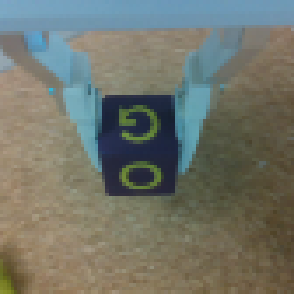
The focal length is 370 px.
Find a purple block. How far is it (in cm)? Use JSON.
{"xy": [138, 145], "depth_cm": 16.9}
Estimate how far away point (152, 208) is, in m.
0.255
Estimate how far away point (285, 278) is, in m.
0.220
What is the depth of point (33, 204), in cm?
26.7
